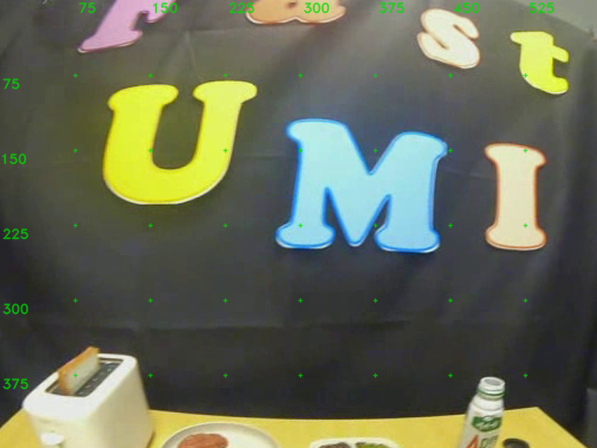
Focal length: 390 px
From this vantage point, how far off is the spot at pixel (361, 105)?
~81.7cm.
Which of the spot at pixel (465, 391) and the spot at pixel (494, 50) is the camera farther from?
The spot at pixel (494, 50).
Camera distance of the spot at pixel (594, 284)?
~80.0cm.
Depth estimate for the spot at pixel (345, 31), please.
~83.3cm.
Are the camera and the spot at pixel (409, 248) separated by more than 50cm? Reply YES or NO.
YES.
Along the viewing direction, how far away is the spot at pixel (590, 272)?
~81.0cm.
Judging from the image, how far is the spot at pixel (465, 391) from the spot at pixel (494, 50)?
~105.6cm.
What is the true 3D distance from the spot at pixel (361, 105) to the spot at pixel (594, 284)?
~79.1cm.
